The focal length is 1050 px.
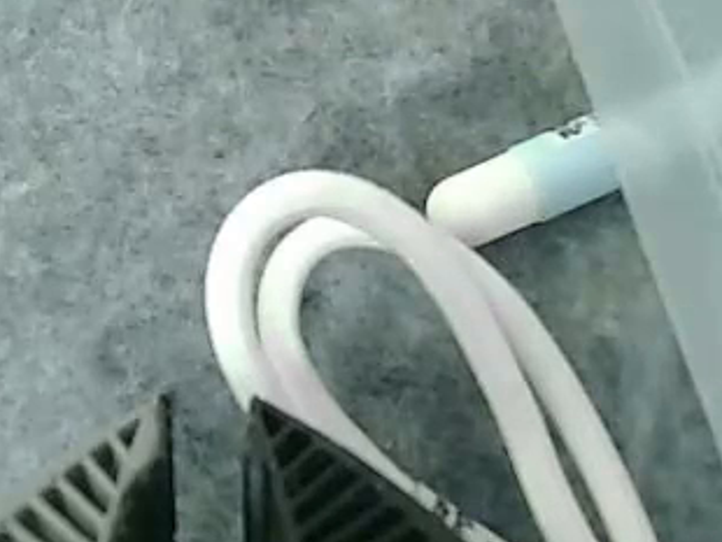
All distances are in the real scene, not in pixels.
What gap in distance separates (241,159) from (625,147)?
57mm

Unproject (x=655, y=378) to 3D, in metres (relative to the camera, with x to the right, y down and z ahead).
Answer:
(0.042, 0.015, 0.153)

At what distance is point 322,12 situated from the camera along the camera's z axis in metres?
0.17

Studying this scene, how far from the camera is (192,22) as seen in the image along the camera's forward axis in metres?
0.17

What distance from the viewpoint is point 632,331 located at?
0.15 metres

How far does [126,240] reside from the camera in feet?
0.53

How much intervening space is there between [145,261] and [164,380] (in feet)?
0.06

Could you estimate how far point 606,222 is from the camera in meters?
0.16

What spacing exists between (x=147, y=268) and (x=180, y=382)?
1.9cm

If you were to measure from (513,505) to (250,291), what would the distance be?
4.9cm

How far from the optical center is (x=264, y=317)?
0.484 feet

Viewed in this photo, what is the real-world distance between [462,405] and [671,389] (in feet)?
0.10

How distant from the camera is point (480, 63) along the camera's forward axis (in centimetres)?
16.5

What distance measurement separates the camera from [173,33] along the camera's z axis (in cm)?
17.0

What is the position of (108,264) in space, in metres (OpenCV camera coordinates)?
(-0.039, -0.001, 0.160)

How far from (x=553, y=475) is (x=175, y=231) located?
67mm

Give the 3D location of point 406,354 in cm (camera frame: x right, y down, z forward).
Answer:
(0.7, 1.3, 15.8)

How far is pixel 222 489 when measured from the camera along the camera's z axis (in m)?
0.15
